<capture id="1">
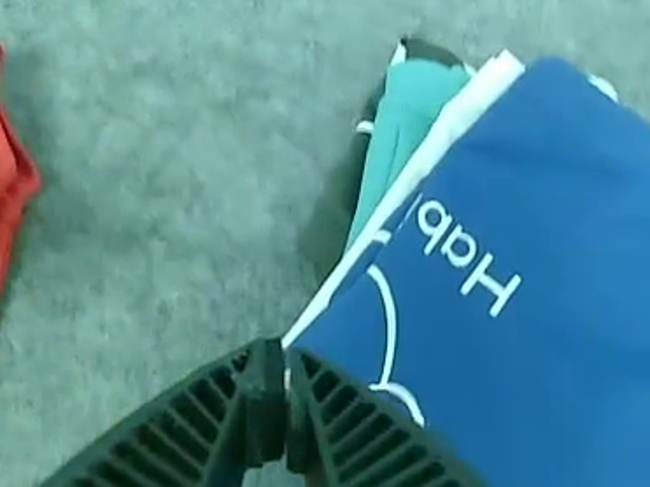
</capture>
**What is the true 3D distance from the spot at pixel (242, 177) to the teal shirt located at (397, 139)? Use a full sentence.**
The direct distance between the spot at pixel (242, 177) and the teal shirt located at (397, 139) works out to 7 centimetres.

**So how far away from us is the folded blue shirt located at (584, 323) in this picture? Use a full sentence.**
The z-distance from the camera to the folded blue shirt located at (584, 323) is 29 centimetres.

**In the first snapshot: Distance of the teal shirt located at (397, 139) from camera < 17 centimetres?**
No.

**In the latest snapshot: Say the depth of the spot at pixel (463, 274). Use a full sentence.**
The spot at pixel (463, 274) has a depth from the camera of 30 centimetres.

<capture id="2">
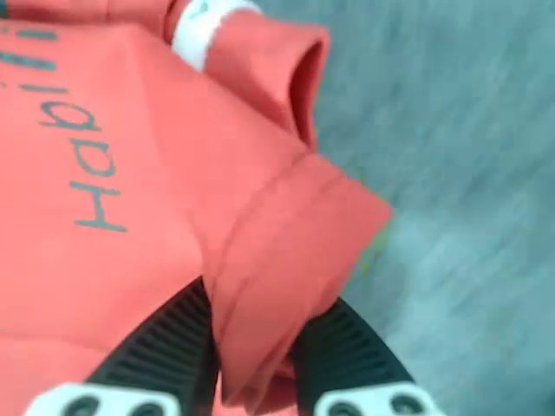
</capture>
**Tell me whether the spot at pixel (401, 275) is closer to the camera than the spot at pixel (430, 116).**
No.

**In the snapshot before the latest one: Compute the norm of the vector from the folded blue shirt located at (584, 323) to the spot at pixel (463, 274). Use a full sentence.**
Taking depth into account, the folded blue shirt located at (584, 323) and the spot at pixel (463, 274) are 5 centimetres apart.

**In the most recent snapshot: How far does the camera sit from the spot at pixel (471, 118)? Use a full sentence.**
The spot at pixel (471, 118) sits 13 centimetres from the camera.

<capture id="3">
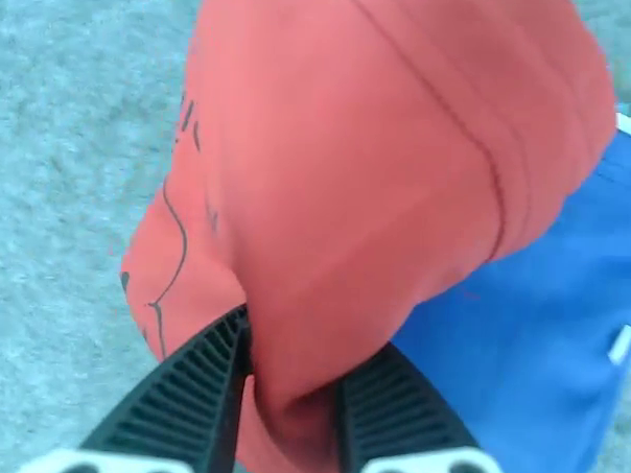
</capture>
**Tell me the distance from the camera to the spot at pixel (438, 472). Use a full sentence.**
Along the camera's viewing axis, the spot at pixel (438, 472) is 7 centimetres out.

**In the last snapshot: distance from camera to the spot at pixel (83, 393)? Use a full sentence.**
Measured from the camera, the spot at pixel (83, 393) is 27 centimetres away.

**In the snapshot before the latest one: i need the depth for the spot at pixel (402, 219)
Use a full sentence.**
From the lens, the spot at pixel (402, 219) is about 14 centimetres away.

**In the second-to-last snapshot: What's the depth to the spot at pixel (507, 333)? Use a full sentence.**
The depth of the spot at pixel (507, 333) is 16 centimetres.

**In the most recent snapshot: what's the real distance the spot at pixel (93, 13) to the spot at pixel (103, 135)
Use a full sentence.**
Taking depth into account, the spot at pixel (93, 13) and the spot at pixel (103, 135) are 6 centimetres apart.

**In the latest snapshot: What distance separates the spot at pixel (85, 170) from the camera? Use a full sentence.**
The distance from the camera to the spot at pixel (85, 170) is 26 centimetres.

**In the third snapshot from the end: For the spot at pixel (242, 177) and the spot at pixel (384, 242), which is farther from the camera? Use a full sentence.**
Measured from the camera, the farther of the spot at pixel (242, 177) and the spot at pixel (384, 242) is the spot at pixel (242, 177).

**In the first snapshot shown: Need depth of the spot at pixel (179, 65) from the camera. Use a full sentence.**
The camera's distance to the spot at pixel (179, 65) comes out to 35 centimetres.

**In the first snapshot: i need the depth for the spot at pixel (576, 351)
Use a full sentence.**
The camera sees the spot at pixel (576, 351) at a depth of 29 centimetres.

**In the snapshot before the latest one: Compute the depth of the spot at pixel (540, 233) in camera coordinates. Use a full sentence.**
The range from the camera to the spot at pixel (540, 233) is 14 centimetres.

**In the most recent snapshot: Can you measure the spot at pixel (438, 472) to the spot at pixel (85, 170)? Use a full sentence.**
The spot at pixel (85, 170) lies at a distance from the spot at pixel (438, 472) of about 25 centimetres.

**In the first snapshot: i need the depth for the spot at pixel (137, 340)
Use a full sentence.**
The photo places the spot at pixel (137, 340) at a depth of 32 centimetres.

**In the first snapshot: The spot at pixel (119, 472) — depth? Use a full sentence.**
Seen from the camera, the spot at pixel (119, 472) lies at a depth of 10 centimetres.

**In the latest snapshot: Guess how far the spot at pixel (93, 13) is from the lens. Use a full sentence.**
The estimated depth of the spot at pixel (93, 13) from the camera is 25 centimetres.

